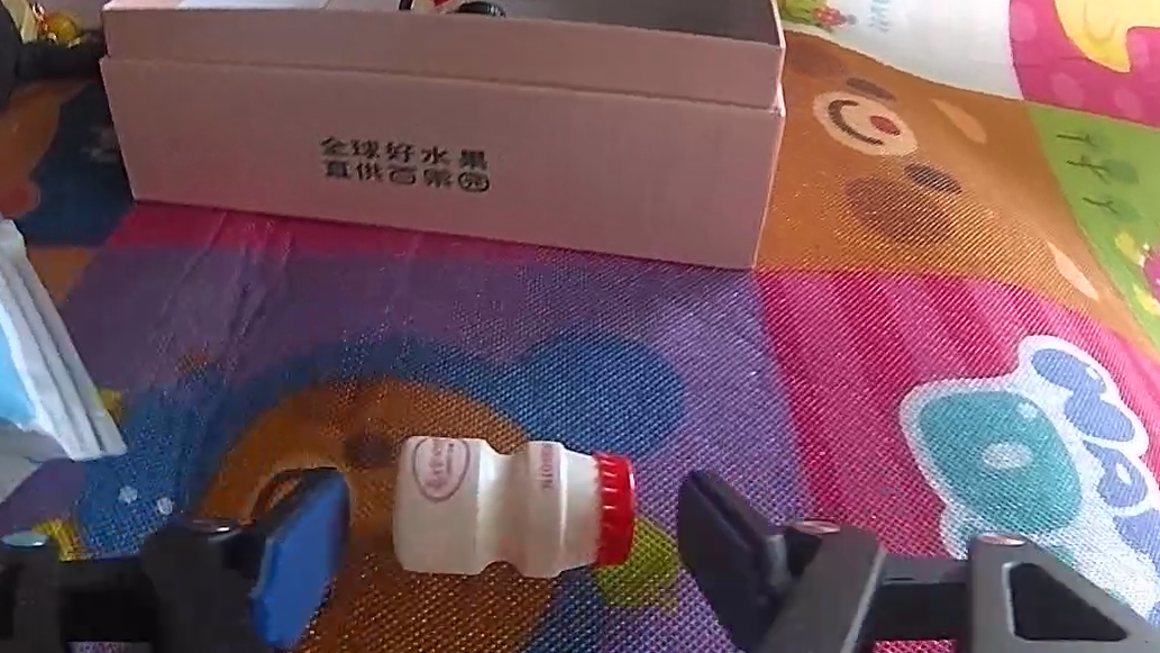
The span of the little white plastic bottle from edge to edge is 0.022 m.
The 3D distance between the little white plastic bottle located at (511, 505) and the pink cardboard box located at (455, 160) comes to 0.109 m.
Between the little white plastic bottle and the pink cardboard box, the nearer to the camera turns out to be the little white plastic bottle.
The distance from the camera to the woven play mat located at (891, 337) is 0.207 m.
